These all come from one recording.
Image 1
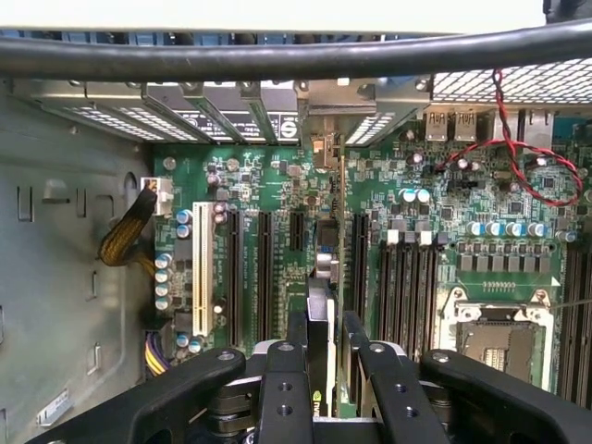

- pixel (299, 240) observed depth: 23.7 centimeters
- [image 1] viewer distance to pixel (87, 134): 17.8 centimeters
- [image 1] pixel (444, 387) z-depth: 10.1 centimeters
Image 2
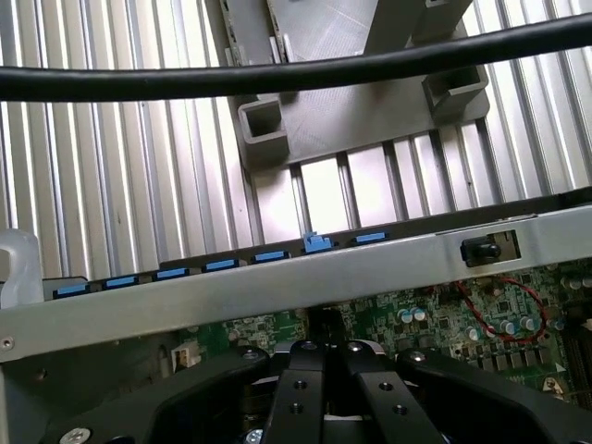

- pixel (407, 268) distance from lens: 12.1 centimeters
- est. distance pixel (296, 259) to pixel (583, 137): 30.9 centimeters
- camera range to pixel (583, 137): 29.9 centimeters
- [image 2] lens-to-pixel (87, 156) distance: 30.4 centimeters
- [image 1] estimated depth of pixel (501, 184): 23.5 centimeters
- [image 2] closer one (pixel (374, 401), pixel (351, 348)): Pixel (374, 401)
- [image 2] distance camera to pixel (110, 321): 12.1 centimeters
